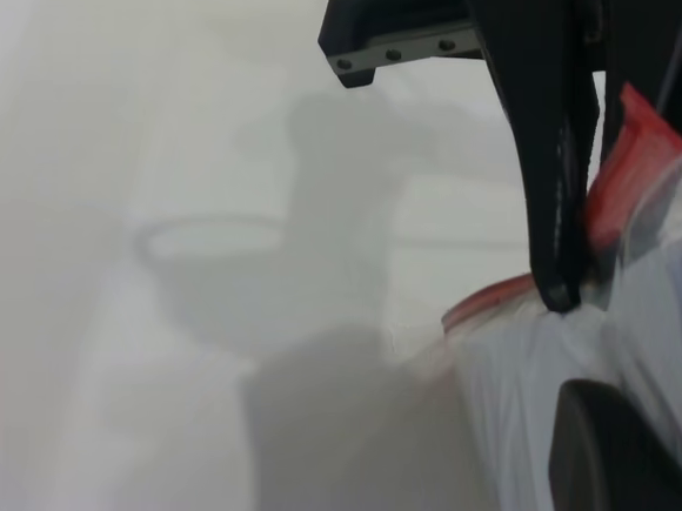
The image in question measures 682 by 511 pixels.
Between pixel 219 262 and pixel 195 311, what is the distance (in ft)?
0.11

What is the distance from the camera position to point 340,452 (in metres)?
0.35

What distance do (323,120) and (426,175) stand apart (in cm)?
7.5

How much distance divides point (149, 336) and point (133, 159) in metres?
0.11

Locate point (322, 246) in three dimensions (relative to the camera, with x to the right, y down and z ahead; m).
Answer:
(-0.010, -0.005, 0.414)

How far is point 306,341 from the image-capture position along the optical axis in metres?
0.38

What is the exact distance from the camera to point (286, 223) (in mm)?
416

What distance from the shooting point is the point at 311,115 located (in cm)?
46.4

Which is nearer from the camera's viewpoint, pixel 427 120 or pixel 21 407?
pixel 21 407

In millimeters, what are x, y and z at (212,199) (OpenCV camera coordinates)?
(-73, -32, 411)

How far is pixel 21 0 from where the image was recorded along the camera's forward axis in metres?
0.46

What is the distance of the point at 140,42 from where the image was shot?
1.523 feet

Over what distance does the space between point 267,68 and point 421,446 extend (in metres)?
0.27

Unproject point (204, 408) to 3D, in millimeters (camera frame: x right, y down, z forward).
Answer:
(-66, 74, 347)

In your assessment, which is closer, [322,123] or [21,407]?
[21,407]

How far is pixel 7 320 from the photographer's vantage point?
34.5cm

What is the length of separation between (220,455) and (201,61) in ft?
0.84

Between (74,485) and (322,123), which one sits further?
(322,123)

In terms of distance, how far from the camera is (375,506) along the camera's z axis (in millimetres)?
337

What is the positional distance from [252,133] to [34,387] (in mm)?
196

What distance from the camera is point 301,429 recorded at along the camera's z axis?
0.35 metres
